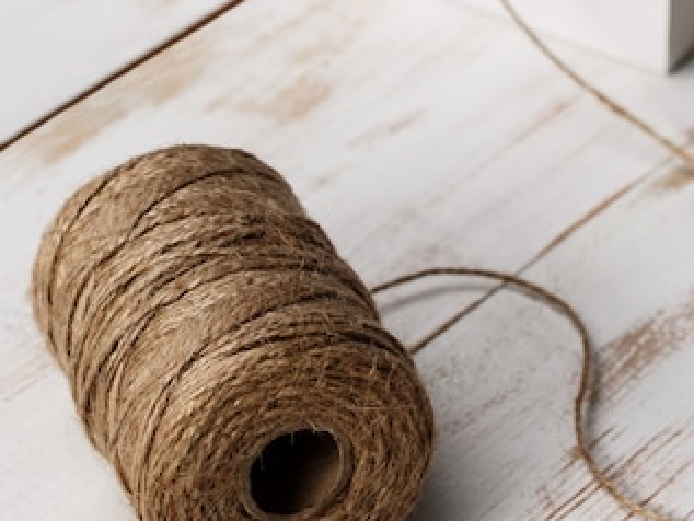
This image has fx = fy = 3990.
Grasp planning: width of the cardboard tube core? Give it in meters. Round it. Side to side, the width of the cardboard tube core is about 0.02 meters.
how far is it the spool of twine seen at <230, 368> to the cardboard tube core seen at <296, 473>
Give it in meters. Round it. A straight line from the spool of twine seen at <230, 368> to the cardboard tube core seen at <296, 473> would be 0.05 meters long.
